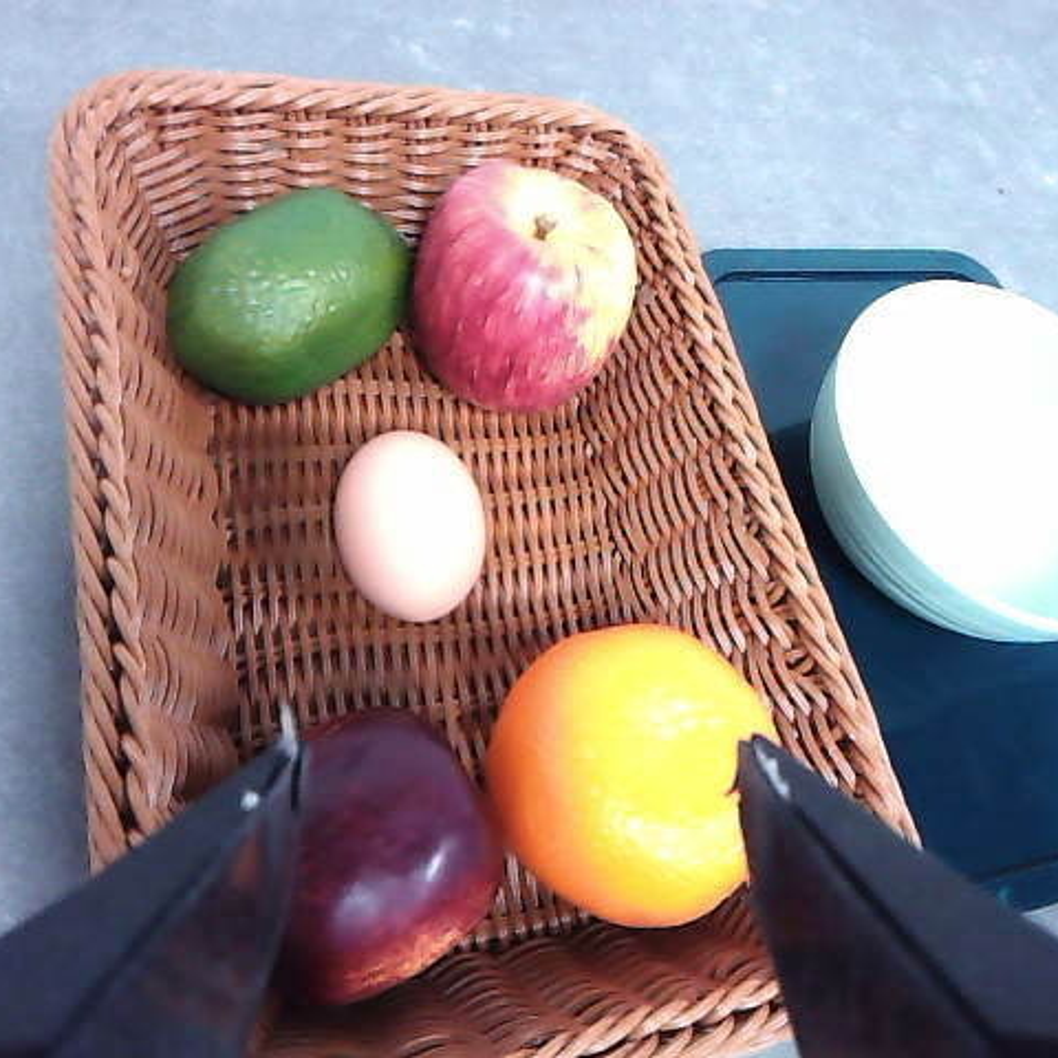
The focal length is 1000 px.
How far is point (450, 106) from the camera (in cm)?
33.8
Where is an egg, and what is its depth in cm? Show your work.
Location: (408, 527)
Edges: (409, 433), (409, 622)
Span in the image = 622 - 433 = 189 px
Actual span ≈ 5.7 cm
Distance = focal length × actual span / span in the image = 1000 × 5.7 / 189 = 30.2 cm
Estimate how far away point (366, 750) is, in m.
0.23
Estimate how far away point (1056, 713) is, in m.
0.38
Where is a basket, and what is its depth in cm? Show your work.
Location: (131, 441)
Edges: (71, 471), (765, 444)
Span in the image = √((765 - 71)² + (471 - 444)²) = 695 px
Actual span ≈ 19.8 cm
Distance = focal length × actual span / span in the image = 1000 × 19.8 / 695 = 28.5 cm
